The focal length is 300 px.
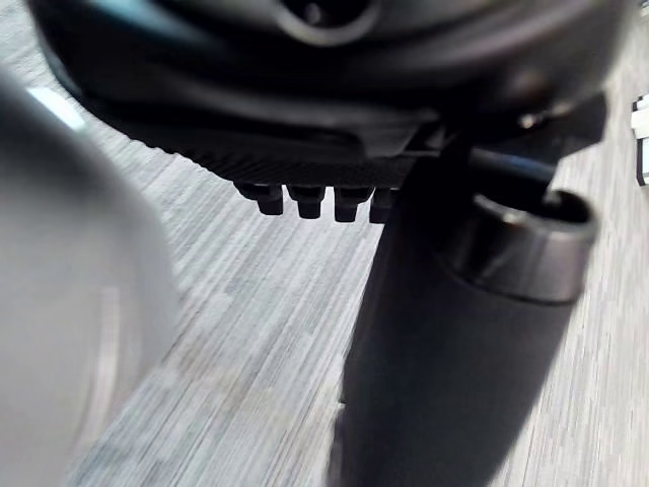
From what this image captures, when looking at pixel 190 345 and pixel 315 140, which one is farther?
pixel 190 345

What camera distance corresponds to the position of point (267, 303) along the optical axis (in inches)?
23.76

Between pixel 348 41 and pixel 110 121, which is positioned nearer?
pixel 348 41

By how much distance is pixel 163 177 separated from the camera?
20.54 inches

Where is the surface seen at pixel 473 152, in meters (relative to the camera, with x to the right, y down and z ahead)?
(0.021, -0.016, 0.045)

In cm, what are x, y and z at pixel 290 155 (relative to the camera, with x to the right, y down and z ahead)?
(-0.8, -1.7, 5.1)

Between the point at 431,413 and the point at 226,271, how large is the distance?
1.836ft

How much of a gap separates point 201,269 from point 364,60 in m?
0.56

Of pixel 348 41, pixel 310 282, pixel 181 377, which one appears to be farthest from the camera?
pixel 310 282

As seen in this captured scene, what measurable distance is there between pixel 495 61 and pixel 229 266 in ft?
1.89

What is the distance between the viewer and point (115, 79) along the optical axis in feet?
0.20

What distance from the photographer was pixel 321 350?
2.174 ft

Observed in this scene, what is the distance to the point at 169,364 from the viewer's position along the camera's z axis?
498 mm

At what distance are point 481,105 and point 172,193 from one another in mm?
582

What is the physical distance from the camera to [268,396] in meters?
0.58

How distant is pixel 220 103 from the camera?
44 millimetres

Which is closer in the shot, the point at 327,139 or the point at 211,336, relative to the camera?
the point at 327,139

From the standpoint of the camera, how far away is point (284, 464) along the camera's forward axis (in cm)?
58.8

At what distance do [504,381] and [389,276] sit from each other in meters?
0.03

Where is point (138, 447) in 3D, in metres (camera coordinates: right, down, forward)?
(-0.305, 0.290, 0.462)

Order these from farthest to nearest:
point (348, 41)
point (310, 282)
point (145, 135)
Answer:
1. point (310, 282)
2. point (145, 135)
3. point (348, 41)

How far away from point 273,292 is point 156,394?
0.25m

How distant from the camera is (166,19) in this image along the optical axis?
5.3 centimetres
